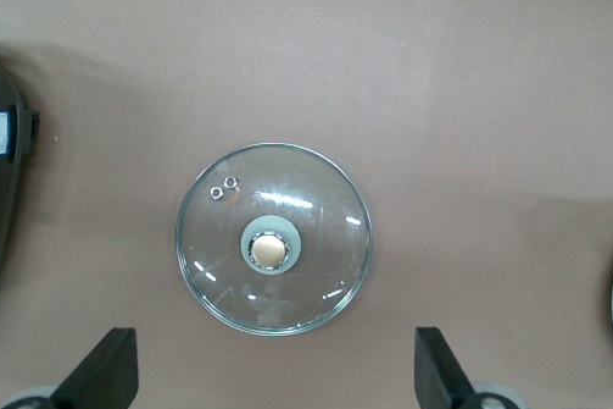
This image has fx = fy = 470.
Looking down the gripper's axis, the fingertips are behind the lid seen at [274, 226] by 38.9 cm.
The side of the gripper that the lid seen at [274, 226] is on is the left.
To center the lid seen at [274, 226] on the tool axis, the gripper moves 2.9 cm to the left and 5.1 cm down.
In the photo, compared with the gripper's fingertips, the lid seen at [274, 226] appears higher.
